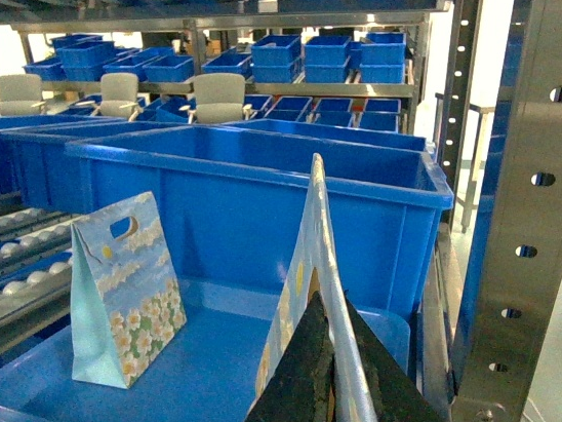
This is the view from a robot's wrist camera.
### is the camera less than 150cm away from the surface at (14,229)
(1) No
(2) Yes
2

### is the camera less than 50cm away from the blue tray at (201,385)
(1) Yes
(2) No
1

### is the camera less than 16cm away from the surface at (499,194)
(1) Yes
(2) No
2

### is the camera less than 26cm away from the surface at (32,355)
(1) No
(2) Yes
1

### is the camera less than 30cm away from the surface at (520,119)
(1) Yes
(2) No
1

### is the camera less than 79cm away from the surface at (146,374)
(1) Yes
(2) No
1

